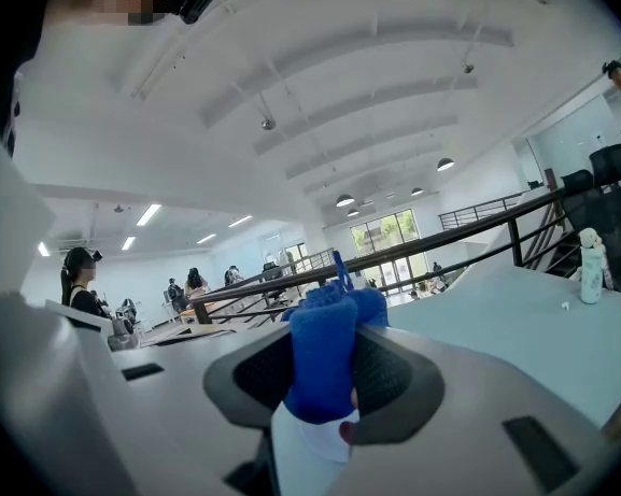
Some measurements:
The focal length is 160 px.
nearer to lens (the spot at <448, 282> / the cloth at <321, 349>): the cloth at <321, 349>
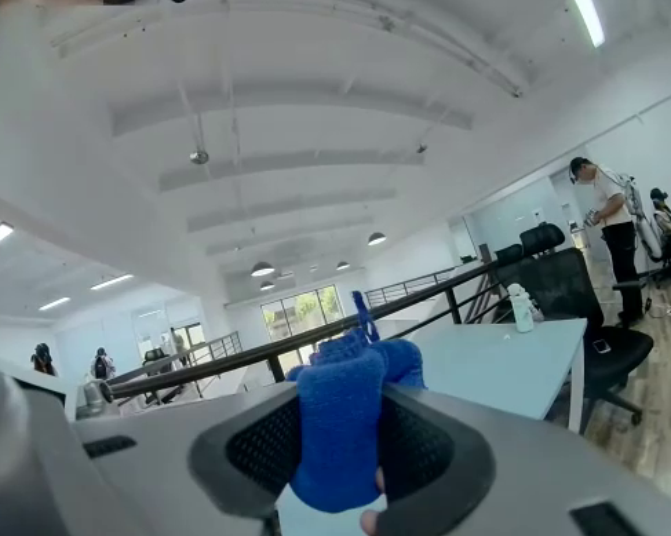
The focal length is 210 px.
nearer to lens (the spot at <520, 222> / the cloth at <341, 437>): the cloth at <341, 437>
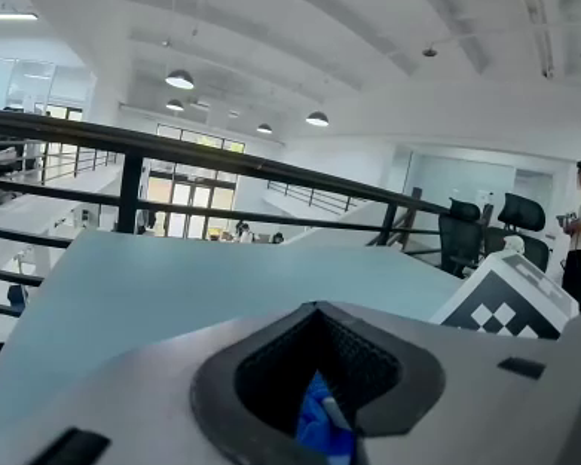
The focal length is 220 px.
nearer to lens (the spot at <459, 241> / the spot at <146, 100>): the spot at <459, 241>
